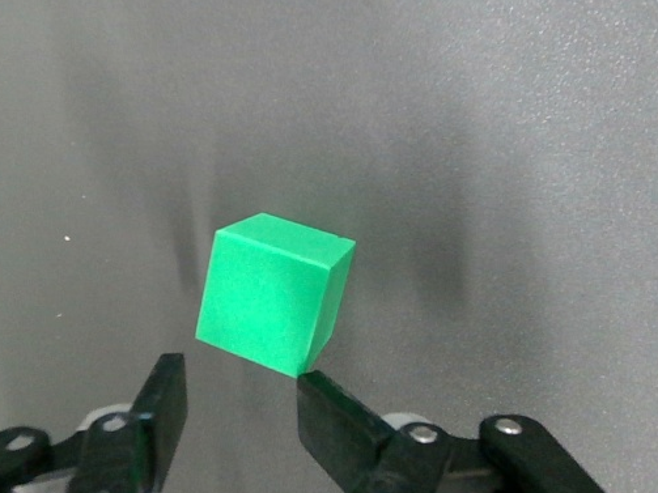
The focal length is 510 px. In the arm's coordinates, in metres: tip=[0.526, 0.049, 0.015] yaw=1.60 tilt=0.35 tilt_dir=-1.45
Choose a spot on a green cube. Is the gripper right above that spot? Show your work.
Green cube: pixel (275, 293)
Where the gripper would land: (269, 377)
Error right in the image ≈ 0.016 m
Error up in the image ≈ 0.042 m
Image right, in the arm's axes = (cos(yaw), sin(yaw)) = (cos(1.60), sin(1.60)) = (-0.029, 1.000)
Image up, in the arm's axes = (-sin(yaw), cos(yaw)) = (-1.000, -0.029)
Move = error right × image right + error up × image up = 0.016 × (-0.029, 1.000) + 0.042 × (-1.000, -0.029) = (-0.042, 0.015) m
New position = tip + move = (0.526, 0.049) + (-0.042, 0.015) = (0.484, 0.064) m
Length of the move = √((-0.042)² + 0.015²) = 0.045 m
Lined up (within 0.02 m)? 0.045 ≥ 0.02, so no
